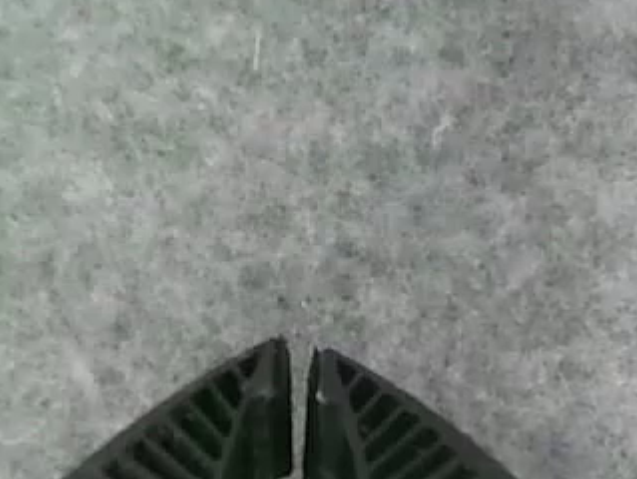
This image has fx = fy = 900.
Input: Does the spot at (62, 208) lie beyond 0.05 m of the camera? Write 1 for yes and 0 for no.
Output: 1
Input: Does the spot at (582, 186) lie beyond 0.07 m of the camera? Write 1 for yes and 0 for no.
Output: 1
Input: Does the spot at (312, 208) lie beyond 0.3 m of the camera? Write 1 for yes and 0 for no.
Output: 0
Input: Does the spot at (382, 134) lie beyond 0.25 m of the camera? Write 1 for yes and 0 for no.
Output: 0
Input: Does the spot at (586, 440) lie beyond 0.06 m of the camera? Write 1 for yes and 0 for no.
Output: 1
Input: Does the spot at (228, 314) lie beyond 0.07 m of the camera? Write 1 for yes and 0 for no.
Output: 1
